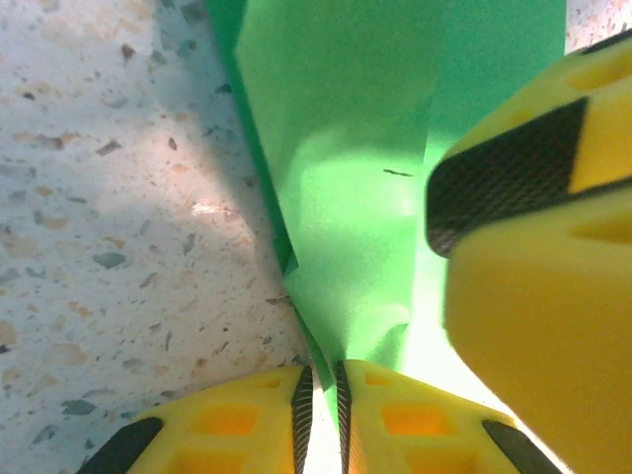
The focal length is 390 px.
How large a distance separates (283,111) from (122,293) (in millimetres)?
42

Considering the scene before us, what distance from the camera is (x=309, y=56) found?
0.070 meters

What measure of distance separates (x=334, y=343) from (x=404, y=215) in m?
0.035

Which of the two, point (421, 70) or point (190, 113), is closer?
point (190, 113)

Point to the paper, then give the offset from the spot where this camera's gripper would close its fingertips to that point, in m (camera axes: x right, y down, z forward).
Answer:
(365, 197), offset (0.010, -0.043, -0.008)

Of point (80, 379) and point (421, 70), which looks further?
point (421, 70)

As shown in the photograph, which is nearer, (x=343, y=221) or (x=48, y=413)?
(x=48, y=413)

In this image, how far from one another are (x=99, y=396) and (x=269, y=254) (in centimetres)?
3.9

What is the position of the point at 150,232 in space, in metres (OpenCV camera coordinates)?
(-0.028, -0.001, 0.064)

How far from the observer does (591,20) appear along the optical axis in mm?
119

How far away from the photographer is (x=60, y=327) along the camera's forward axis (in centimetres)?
6.0

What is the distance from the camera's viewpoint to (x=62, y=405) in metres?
0.064

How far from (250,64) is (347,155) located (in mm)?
26

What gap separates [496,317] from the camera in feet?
0.115

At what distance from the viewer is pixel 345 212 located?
0.272ft

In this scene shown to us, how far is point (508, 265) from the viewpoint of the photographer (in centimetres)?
3.2

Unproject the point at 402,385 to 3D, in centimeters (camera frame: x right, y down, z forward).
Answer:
(1.7, 2.9, 7.4)

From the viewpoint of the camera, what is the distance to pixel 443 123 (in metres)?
0.094
